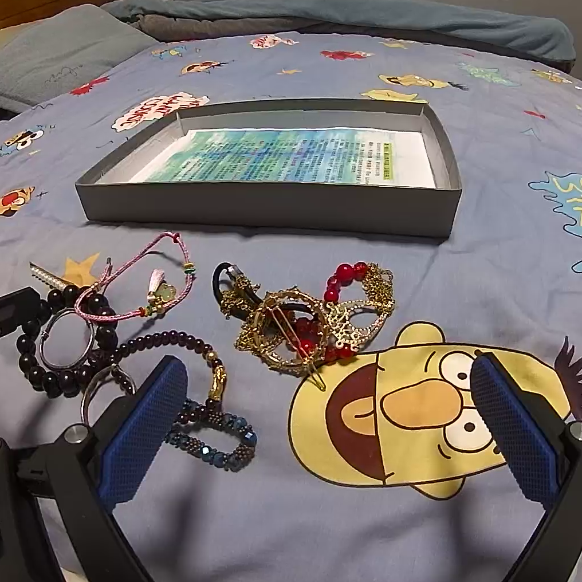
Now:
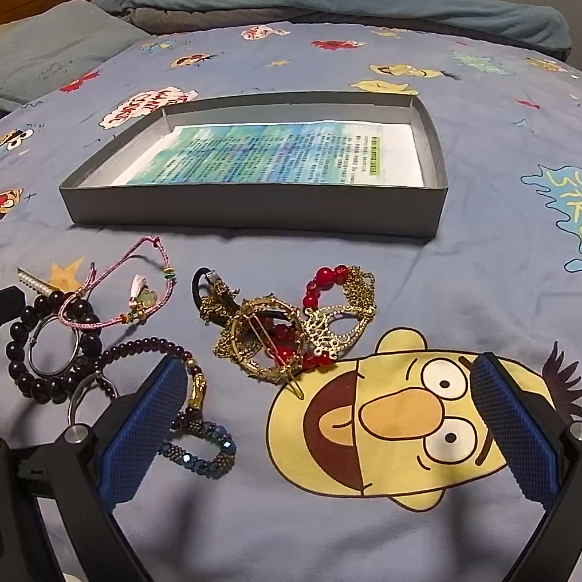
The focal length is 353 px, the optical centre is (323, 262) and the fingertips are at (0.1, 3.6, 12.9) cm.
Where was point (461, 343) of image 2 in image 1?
[479, 336]
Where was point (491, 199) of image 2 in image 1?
[502, 202]
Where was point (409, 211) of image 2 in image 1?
[425, 210]
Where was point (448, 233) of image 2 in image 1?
[462, 233]
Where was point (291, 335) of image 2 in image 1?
[313, 328]
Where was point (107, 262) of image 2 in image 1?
[124, 258]
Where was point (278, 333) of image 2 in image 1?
[299, 326]
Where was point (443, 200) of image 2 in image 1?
[457, 201]
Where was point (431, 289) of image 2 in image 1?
[449, 284]
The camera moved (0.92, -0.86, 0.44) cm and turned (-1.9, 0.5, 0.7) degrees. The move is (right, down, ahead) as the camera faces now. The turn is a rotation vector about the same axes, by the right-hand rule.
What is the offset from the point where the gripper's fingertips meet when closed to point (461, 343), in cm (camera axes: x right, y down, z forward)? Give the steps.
Match in image 1: (479, 336)
Lens distortion: large, but it has little effect on this depth
With the camera's turn undone = (479, 336) rotated by (1.9, -0.5, -0.7) degrees = (475, 322)
Shift in y = 322 − 343 = -21 px
Pixels from centre = 322 − 262 = 60 px
Depth = (focal length × move down − pixels from centre × move ahead) ÷ shift = (353 × (-0.86) − 60 × 0.44) ÷ (-21) = (-303.58 − 26.4) ÷ (-21) = -329.98 ÷ (-21) = 15.7 cm
Right of the camera ≈ 6.6 cm
Down from the camera ≈ 3.9 cm
From the fingertips = (right, down, depth) − fingertips = (6.6, 3.9, 15.7) − (0.1, 3.6, 12.9) = (6.5, 0.3, 2.8) cm
Between the fingers? no
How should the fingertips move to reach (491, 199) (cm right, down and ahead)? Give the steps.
Match in image 1: (502, 202)
Lens distortion: too large to triangulate
Depth by eye ≈ 24.5 cm
Right of the camera ≈ 12.8 cm
Down from the camera ≈ -4.8 cm
From the fingertips = (right, down, depth) − fingertips = (12.8, -4.8, 24.5) − (0.1, 3.6, 12.9) = (12.7, -8.4, 11.6) cm
Between the fingers? no
